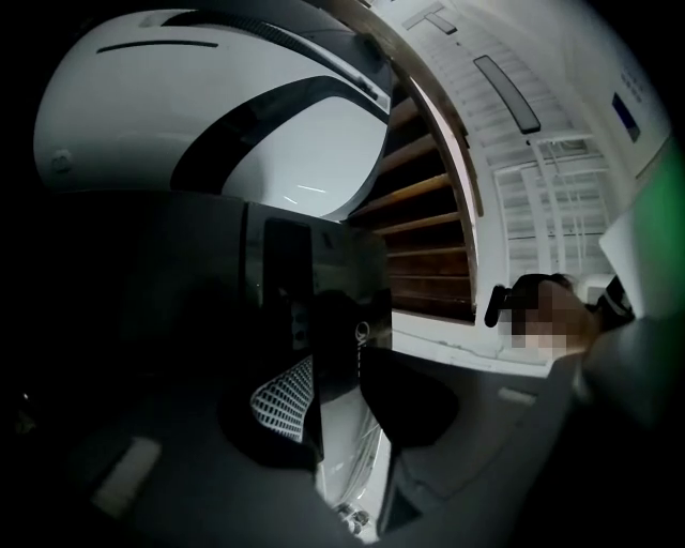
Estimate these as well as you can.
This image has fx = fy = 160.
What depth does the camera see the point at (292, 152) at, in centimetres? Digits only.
26.0
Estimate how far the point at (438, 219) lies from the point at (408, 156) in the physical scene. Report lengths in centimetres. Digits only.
54.5
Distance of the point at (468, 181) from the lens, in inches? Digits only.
43.2
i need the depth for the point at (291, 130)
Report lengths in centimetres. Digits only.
23.4
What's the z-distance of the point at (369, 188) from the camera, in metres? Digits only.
0.439
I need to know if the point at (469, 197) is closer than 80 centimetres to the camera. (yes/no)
no
